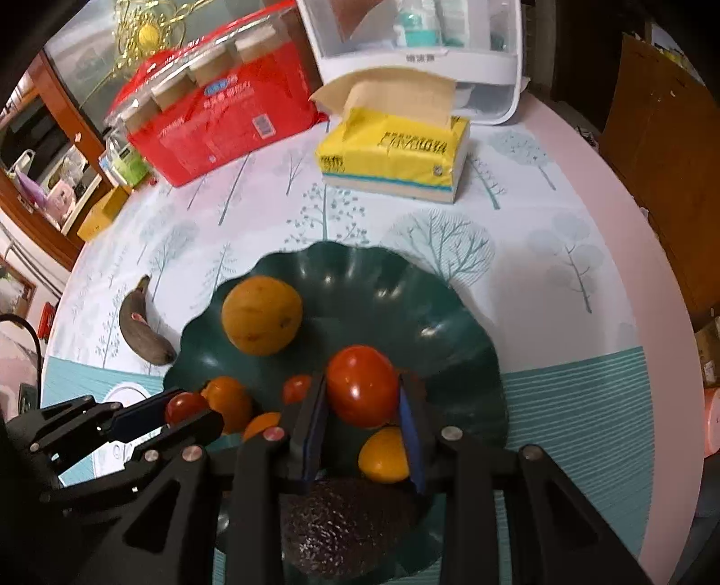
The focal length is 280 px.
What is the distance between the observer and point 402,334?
0.169 m

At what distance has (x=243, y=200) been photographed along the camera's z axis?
29.1 centimetres

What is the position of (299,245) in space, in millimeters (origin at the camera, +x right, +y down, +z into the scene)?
(-54, -57, 236)

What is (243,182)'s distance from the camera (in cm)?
31.2

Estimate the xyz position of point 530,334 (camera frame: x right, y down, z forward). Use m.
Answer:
(0.115, 0.017, 0.162)

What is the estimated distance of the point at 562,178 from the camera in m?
0.215

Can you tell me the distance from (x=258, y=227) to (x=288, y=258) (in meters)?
0.094

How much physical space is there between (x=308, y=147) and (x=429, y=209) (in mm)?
201

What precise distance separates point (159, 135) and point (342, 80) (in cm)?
29.3

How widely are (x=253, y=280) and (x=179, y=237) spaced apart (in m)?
0.224

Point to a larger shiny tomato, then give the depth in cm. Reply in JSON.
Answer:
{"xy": [362, 385], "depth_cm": 10.3}

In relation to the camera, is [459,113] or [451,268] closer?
[451,268]

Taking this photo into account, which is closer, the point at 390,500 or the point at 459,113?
the point at 390,500

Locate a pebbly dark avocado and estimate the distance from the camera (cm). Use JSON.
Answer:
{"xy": [342, 527], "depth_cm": 9.2}

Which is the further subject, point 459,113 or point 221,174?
point 221,174

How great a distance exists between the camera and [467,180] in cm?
23.2

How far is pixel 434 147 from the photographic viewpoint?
188 millimetres

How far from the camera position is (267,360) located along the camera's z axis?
18.6cm

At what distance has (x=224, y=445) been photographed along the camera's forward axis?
0.531ft
